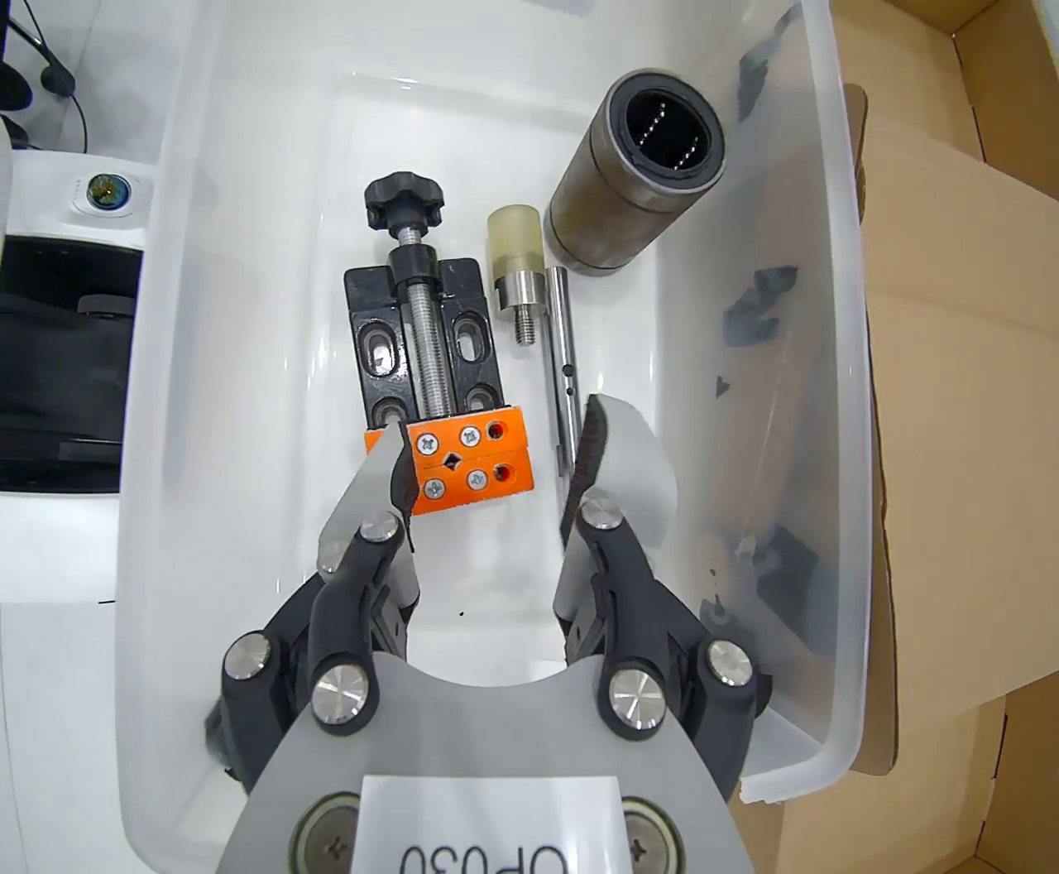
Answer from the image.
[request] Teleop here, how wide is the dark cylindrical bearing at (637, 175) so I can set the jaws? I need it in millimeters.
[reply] 48 millimeters
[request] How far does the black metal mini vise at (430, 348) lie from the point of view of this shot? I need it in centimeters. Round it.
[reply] 16 centimeters
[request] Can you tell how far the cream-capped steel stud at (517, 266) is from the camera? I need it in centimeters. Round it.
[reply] 18 centimeters
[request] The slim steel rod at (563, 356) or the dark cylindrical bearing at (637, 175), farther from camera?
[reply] The slim steel rod
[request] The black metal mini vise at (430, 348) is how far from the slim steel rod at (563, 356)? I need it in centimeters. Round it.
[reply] 7 centimeters
